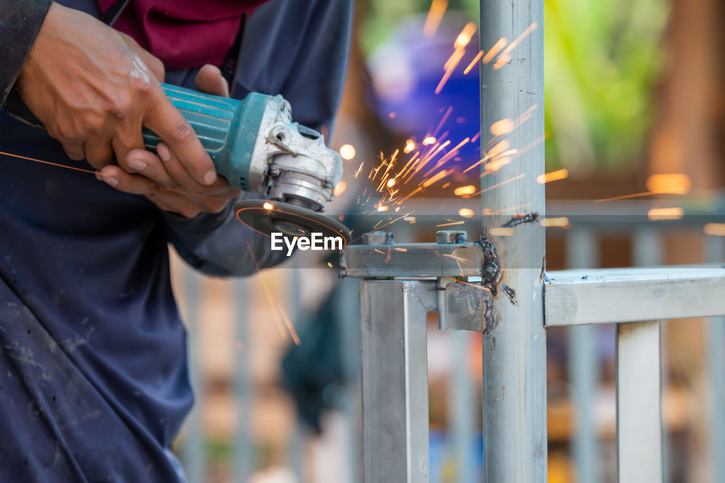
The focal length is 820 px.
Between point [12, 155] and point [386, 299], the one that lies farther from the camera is point [12, 155].
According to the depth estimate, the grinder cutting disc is 0.642 metres from the camera.
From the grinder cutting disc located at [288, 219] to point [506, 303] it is 0.183 metres.
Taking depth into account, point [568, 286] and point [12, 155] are 0.483 metres apart.
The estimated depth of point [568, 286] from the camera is 0.585 metres.
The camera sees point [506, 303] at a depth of 0.578 metres.
